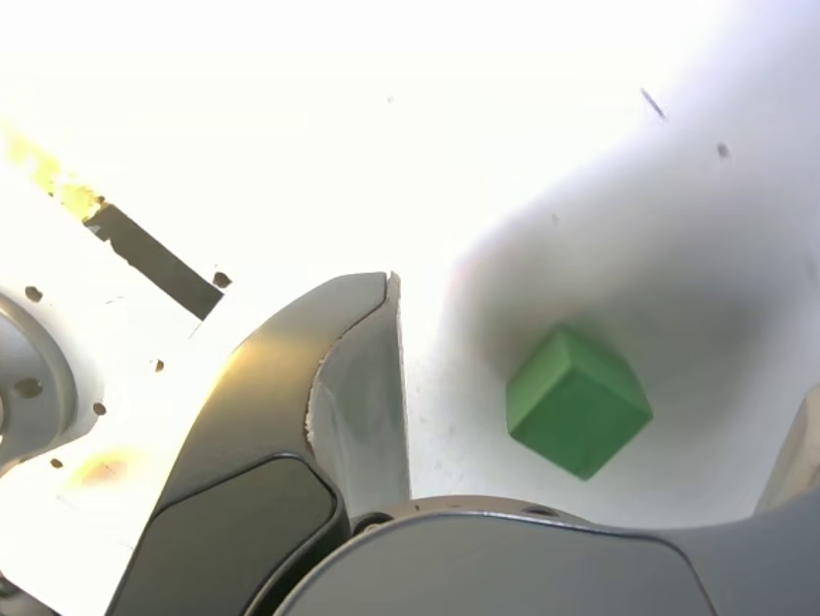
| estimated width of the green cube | 5.2 centimeters. |
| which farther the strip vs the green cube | The strip. |
